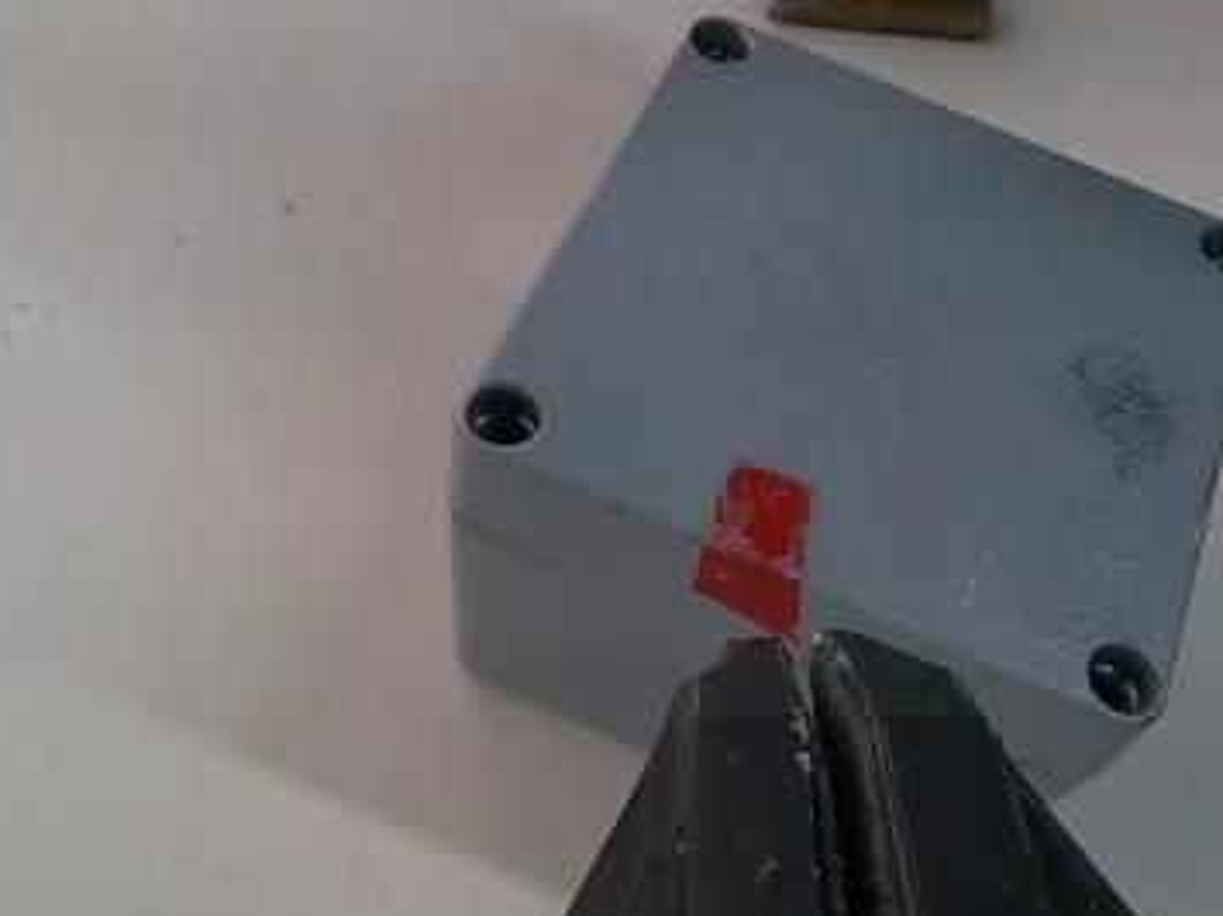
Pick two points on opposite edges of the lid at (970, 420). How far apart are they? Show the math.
Real size ≈ 7.6 cm
Opposite edges: (553, 255), (1203, 513)
Apparent size = √((1203 − 553)² + (513 − 255)²) = 699 px
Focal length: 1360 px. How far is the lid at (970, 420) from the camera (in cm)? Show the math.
Depth = focal length × real size / apparent size = 1360 × 7.6 / 699 = 14.8 cm
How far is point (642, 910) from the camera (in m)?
0.068
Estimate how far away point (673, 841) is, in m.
0.072
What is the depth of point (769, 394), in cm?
14.5
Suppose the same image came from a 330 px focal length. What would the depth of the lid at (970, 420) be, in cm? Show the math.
Depth = focal length × real size / apparent size = 330 × 7.6 / 699 = 3.6 cm
